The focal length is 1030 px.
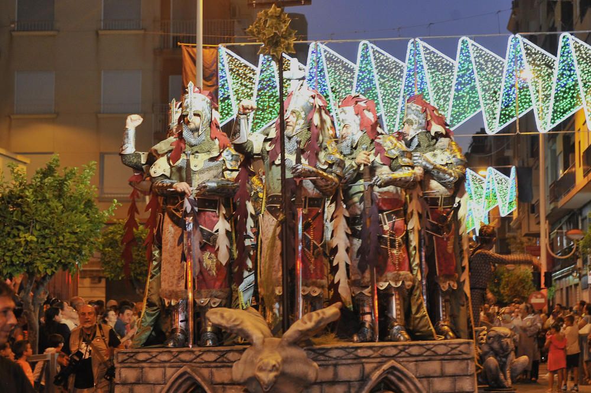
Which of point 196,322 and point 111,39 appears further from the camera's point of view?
point 111,39

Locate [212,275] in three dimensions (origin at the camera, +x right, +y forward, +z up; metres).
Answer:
(-0.74, 9.22, -0.70)

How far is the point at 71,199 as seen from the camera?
1595cm

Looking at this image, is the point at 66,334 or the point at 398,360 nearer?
the point at 398,360

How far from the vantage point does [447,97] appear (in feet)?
46.4

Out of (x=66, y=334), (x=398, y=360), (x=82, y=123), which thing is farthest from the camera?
(x=82, y=123)

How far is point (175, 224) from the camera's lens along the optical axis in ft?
30.7

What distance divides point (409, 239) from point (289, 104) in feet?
5.42

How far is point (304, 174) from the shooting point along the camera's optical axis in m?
8.75

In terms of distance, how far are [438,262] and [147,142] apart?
71.1 ft

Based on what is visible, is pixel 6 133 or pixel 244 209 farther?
pixel 6 133

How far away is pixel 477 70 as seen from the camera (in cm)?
1413

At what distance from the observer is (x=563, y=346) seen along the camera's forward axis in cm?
1519

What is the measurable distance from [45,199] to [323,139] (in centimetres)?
747

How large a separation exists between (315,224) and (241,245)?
69 cm

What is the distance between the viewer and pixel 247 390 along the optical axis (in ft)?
24.5

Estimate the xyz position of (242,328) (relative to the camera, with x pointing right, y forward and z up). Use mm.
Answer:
(-379, 7383, -949)

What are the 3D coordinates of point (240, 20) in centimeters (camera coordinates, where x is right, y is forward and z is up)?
(-162, 3050, 520)

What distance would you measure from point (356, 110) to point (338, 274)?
1628mm

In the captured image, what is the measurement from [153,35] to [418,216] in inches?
888

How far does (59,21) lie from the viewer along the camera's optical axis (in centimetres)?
3095

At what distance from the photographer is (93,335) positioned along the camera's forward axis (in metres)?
10.2

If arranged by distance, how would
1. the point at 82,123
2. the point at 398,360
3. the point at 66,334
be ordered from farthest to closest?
1. the point at 82,123
2. the point at 66,334
3. the point at 398,360
